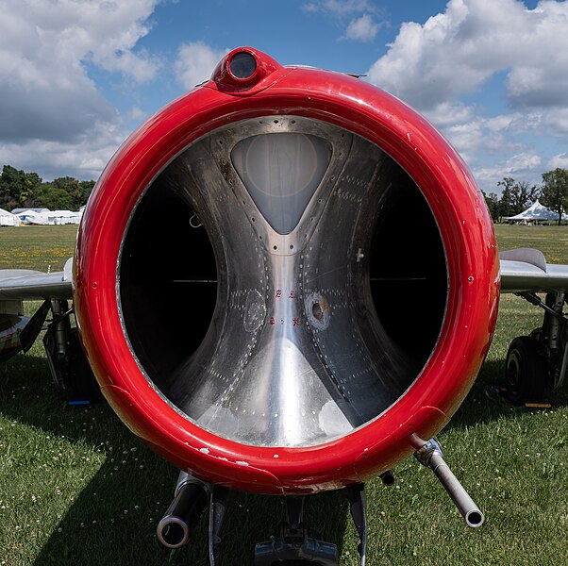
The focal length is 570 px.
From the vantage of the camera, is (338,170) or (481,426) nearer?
(338,170)

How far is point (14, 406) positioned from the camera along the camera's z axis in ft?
15.8

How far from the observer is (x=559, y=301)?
14.8 ft

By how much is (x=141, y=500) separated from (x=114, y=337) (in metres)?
1.81

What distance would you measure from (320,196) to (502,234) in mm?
49013

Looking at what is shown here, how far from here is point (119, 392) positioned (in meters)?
1.64

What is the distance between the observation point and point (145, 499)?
3.13m

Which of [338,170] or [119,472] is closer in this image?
[338,170]

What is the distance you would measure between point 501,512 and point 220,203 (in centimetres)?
219

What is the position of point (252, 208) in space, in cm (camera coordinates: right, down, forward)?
(-13, -31, 233)

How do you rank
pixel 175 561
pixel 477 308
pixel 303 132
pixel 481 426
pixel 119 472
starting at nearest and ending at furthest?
pixel 477 308
pixel 303 132
pixel 175 561
pixel 119 472
pixel 481 426

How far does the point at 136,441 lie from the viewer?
12.9ft

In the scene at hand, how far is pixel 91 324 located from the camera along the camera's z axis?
5.49 feet

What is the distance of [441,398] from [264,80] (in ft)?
3.34

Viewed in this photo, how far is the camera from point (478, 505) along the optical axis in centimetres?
309

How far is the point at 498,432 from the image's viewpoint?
4.12 meters

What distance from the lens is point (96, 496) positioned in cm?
320

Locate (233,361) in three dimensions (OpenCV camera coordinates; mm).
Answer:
(-206, 321, 2322)

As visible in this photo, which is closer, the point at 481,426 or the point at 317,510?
the point at 317,510

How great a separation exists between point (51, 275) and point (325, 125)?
9.14 feet

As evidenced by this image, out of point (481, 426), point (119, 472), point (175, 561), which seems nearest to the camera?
point (175, 561)

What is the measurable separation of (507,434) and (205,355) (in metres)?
2.67

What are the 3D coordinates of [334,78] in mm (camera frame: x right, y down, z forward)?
(147, -596, 1662)
